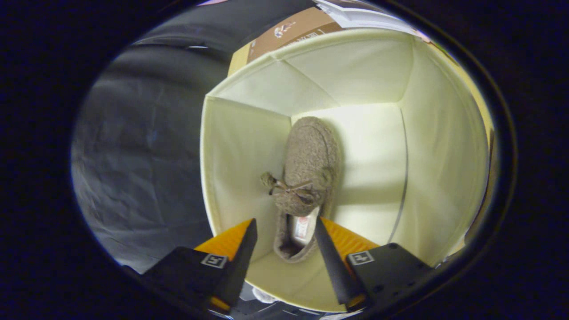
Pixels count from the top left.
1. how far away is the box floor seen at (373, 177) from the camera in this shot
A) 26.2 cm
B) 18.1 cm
B)
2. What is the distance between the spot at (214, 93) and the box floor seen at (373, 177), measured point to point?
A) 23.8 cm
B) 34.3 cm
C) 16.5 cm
A)
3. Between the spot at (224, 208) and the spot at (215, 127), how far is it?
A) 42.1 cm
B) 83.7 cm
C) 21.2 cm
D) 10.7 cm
D)
